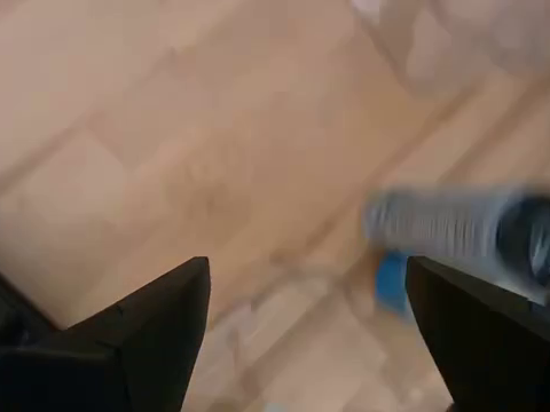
Compute the depth of the surface at <329, 166> in camera coordinates.
A) 18.2 cm
B) 33.4 cm
Answer:
B)
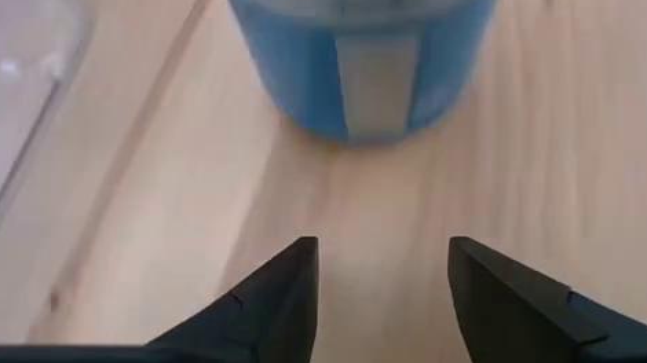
Compute the depth of the surface at <596, 184> in camera coordinates.
A) 22.4 cm
B) 4.4 cm
C) 13.1 cm
D) 7.6 cm
Answer:
C)
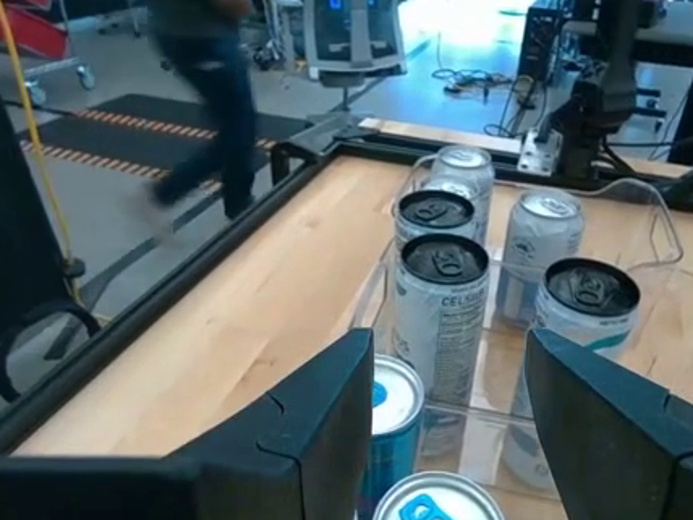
Compute the depth of the surface at <0, 110> in camera coordinates.
A) 61.8 cm
B) 94.1 cm
C) 217.8 cm
D) 143.1 cm
Answer:
D)
